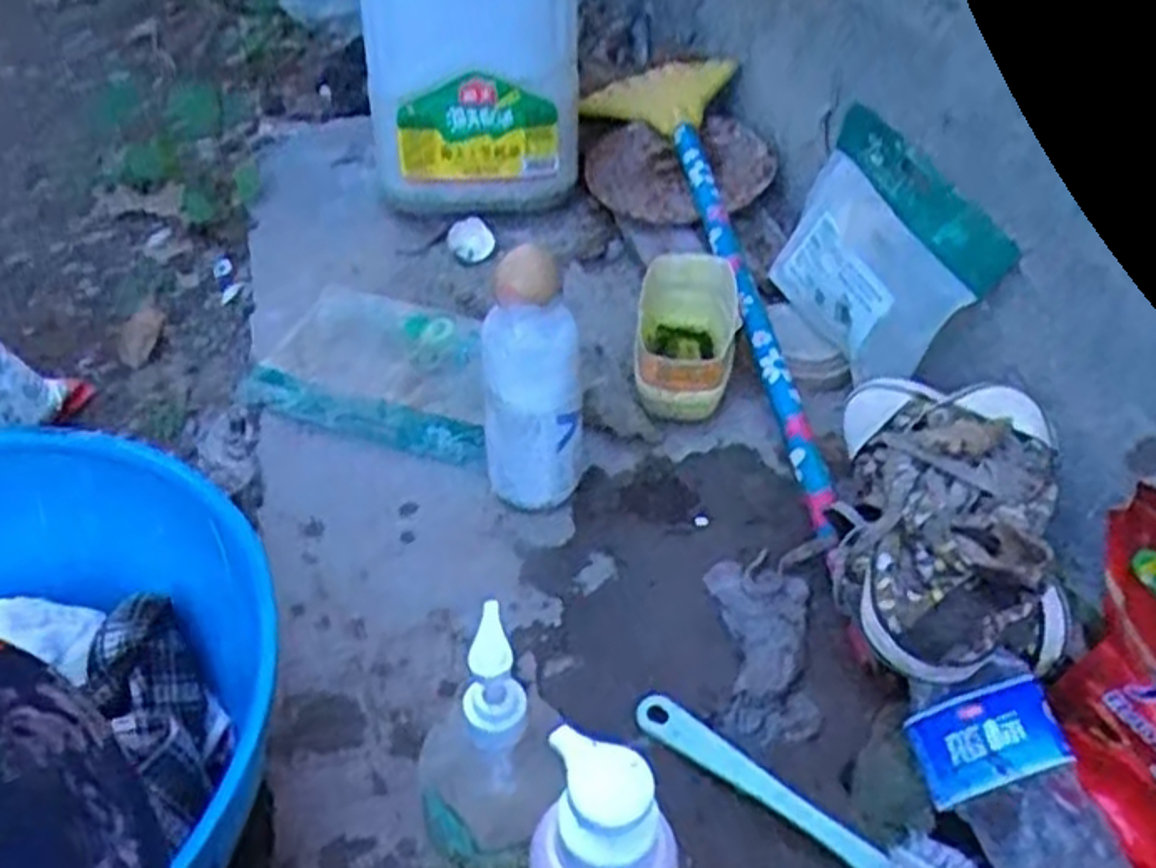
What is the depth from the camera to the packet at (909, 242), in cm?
81.4
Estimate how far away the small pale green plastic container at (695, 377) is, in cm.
84.6
